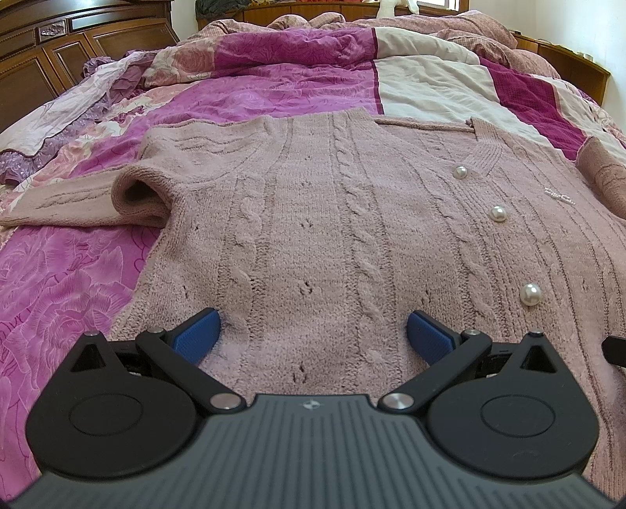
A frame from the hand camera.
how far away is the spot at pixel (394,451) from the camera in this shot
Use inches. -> I'd estimate 1.7 inches.
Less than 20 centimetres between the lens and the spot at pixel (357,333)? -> Yes
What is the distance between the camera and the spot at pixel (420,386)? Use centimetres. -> Estimated at 6.4 centimetres.
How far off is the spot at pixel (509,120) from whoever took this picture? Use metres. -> Approximately 0.356 metres.
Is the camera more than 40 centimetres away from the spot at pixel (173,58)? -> Yes
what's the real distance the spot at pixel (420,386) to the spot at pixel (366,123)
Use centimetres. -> Around 30.4 centimetres, point to point.
